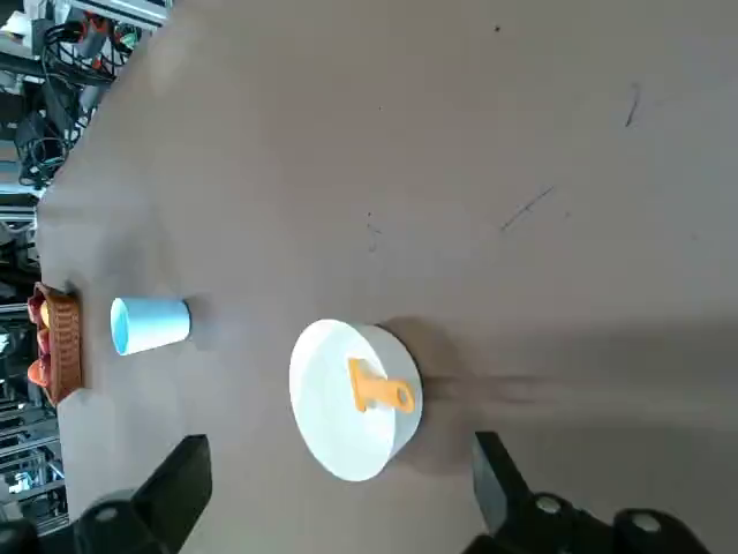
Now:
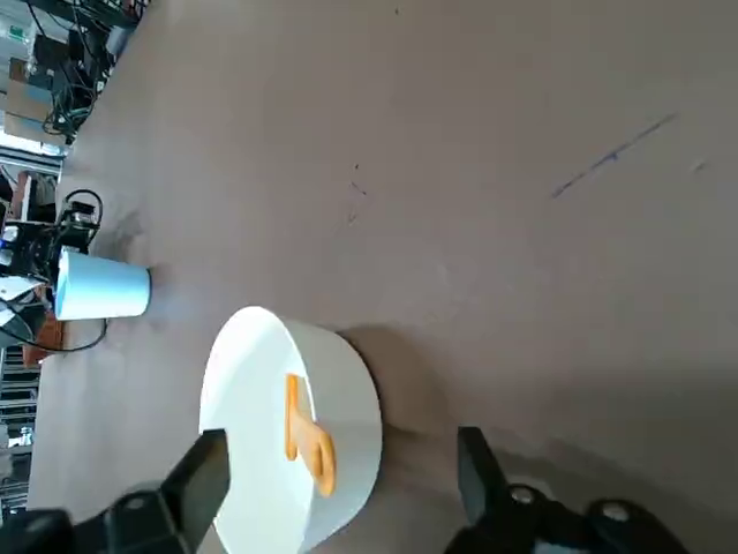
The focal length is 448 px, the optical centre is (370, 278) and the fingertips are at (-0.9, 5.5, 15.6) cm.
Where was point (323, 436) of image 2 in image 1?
[400, 382]
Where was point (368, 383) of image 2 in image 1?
[407, 355]
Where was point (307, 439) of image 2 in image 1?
[384, 388]
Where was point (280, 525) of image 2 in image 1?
[366, 451]
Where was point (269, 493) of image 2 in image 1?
[351, 435]
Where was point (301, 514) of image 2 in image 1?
[386, 433]
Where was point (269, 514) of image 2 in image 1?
[356, 447]
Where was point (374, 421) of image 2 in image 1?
[415, 377]
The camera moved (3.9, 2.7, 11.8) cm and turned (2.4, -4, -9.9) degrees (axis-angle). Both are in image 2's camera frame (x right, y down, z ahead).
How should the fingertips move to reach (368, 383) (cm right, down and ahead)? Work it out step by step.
Same point in image 1: (407, 355)
Lens distortion: small
Corrected for the turn = (407, 355) rotated by (-2.4, 4, 9.9) degrees = (423, 383)
Shift in x = 423 − 368 = 55 px
Pixels from centre = 423 − 370 = 53 px
Depth = (focal length × move right − pixels from centre × move ahead) / shift = (448 × 3.9 − 53 × 11.8) / 55 = (1747.2 − 625.4) / 55 = 1121.8 / 55 = 20.4 cm
Right of the camera = (x − centre x) × depth / focal length = (368 − 370) × 20.4 / 448 = -0.1 cm
Down from the camera = (y − centre y) × depth / focal length = (383 − 278) × 20.4 / 448 = 4.8 cm
Offset = (right, down, depth) − fingertips = (-0.1, 4.8, 20.4) − (-0.9, 5.5, 15.6) = (0.8, -0.7, 4.8) cm
Would the fingertips close on that exact spot? no
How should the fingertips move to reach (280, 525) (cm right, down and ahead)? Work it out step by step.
Same point in image 1: (366, 451)
Lens distortion: small
Corrected for the turn = (366, 451) rotated by (-2.4, 4, 9.9) degrees = (366, 472)
Shift in x = 366 − 280 = 86 px
Pixels from centre = 366 − 370 = -4 px
Depth = (focal length × move right − pixels from centre × move ahead) / shift = (448 × 3.9 − (-4) × 11.8) / 86 = (1747.2 − (-47.2)) / 86 = 1794.4 / 86 = 20.9 cm
Right of the camera = (x − centre x) × depth / focal length = (280 − 370) × 20.9 / 448 = -4.2 cm
Down from the camera = (y − centre y) × depth / focal length = (525 − 278) × 20.9 / 448 = 11.5 cm
Offset = (right, down, depth) − fingertips = (-4.2, 11.5, 20.9) − (-0.9, 5.5, 15.6) = (-3.3, 6.0, 5.3) cm
Would the fingertips close on that exact spot? no
